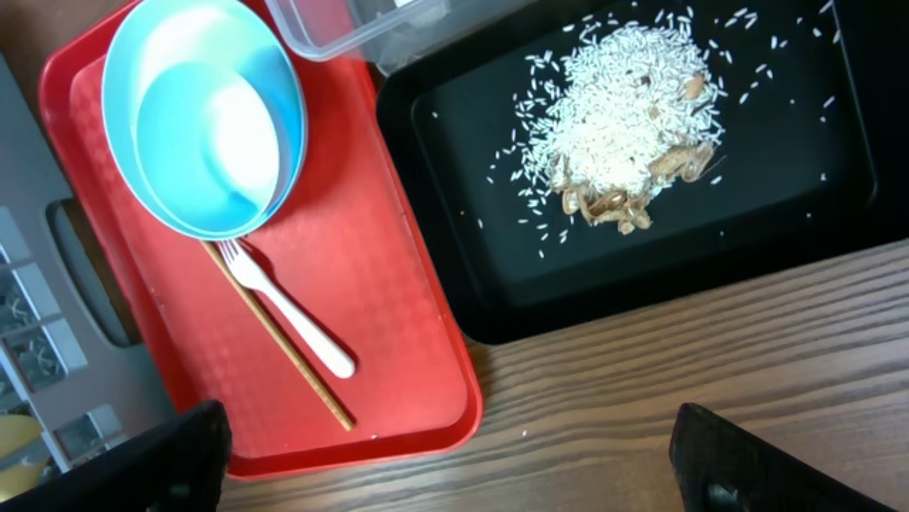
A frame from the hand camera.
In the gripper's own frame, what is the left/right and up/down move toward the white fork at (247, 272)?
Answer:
Left 17.0 cm; down 10.1 cm
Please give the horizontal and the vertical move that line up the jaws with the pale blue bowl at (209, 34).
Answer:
Left 17.8 cm; up 7.9 cm
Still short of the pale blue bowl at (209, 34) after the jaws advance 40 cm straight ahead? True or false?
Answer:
False
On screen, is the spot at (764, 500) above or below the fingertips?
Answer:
Below
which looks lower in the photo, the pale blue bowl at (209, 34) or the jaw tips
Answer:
The jaw tips
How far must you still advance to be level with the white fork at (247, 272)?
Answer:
26.9 cm
